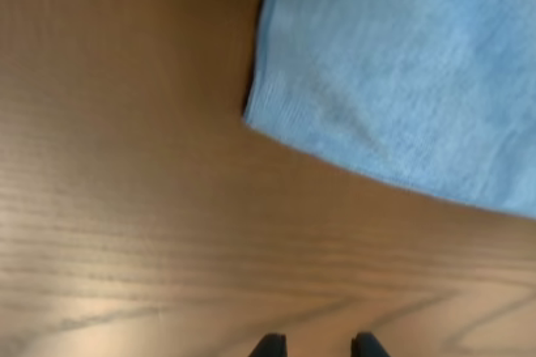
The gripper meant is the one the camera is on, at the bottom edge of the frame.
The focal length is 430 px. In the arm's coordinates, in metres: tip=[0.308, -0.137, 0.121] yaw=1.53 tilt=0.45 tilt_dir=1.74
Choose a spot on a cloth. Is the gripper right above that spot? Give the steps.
Cloth: at (452, 76)
Spot straight below the gripper: (195, 182)
Error right in the picture ≈ 0.149 m
Error up in the picture ≈ 0.047 m
Picture right, in the arm's axes = (cos(yaw), sin(yaw)) = (cos(1.53), sin(1.53)) = (0.041, 0.999)
Picture up, in the arm's axes = (-sin(yaw), cos(yaw)) = (-0.999, 0.041)
Move = error right × picture right + error up × picture up = 0.149 × (0.041, 0.999) + 0.047 × (-0.999, 0.041) = (-0.041, 0.151) m
Goal = tip + move = (0.308, -0.137) + (-0.041, 0.151) = (0.267, 0.014) m
Distance to move = √((-0.041)² + 0.151²) = 0.156 m
Lined up (within 0.02 m)? 0.156 ≥ 0.02, so no
